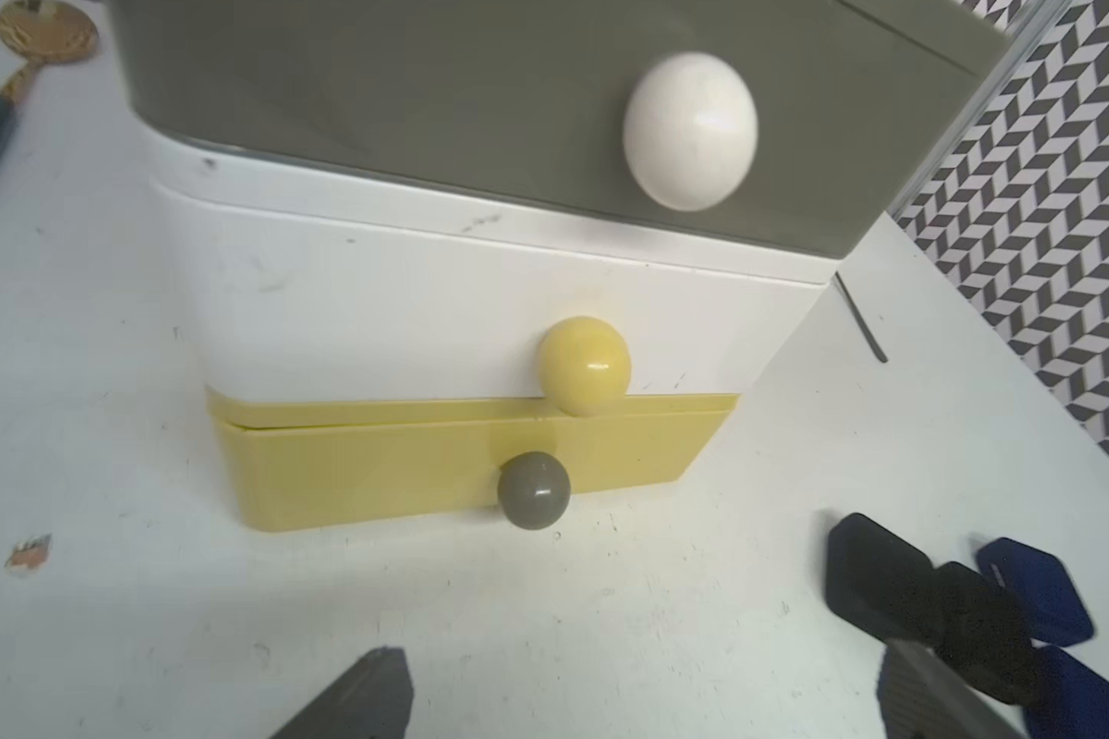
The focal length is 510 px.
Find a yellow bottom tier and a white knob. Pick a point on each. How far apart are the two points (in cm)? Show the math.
Yellow bottom tier: at (324, 461), depth: about 17.1 cm
White knob: at (689, 135), depth: about 11.1 cm
Offset across the image: about 13.9 cm
Depth offset = 17.1 - 11.1 = 6.0 cm
Total distance = sqrt(offset across the image^2 + depth offset^2) = sqrt(13.9^2 + 6.0^2) = 15.1 cm
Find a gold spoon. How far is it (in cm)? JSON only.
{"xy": [45, 30], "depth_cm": 30.6}
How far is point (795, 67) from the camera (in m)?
0.126
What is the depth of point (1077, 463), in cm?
51.0
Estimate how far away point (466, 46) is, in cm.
9.8
